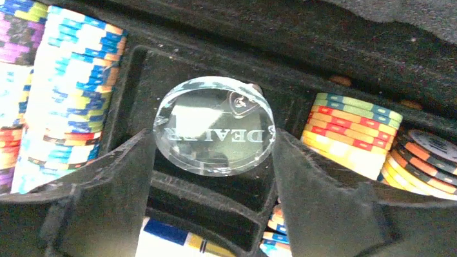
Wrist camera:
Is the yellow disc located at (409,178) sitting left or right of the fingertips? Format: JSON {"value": "right"}
